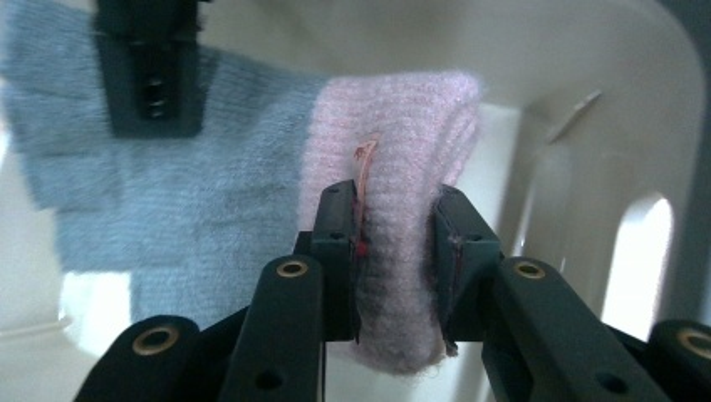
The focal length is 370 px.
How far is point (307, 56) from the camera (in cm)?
17.6
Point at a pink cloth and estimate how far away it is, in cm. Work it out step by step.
Position in the image: (413, 109)
Endpoints: (358, 359), (400, 75)
Size in the image = sqrt((400 - 358)^2 + (359 - 75)^2) = 287 px
True size ≈ 8.2 cm
Distance from the camera = focal length * true size / size in the image = 370 * 8.2 / 287 = 10.6 cm
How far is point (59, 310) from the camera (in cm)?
20.5
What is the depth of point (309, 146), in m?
0.125
